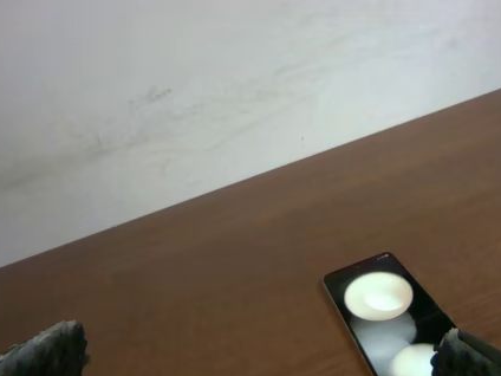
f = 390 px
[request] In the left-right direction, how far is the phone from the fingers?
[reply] 10.1 centimetres to the right
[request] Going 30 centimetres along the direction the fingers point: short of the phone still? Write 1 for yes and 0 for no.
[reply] 0
